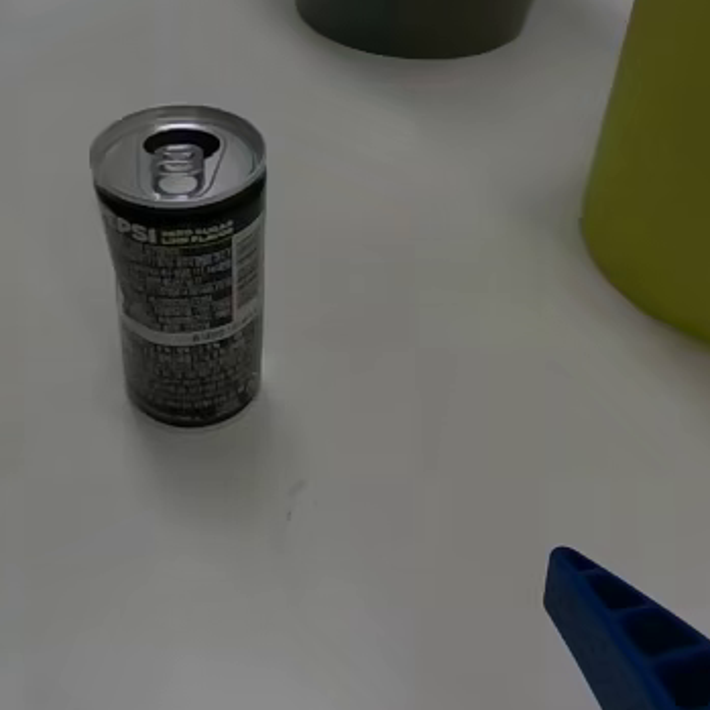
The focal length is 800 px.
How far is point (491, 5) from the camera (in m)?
0.471
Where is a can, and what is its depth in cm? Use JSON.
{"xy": [182, 210], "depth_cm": 21.9}
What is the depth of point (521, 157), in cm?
41.8
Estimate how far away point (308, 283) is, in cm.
34.8
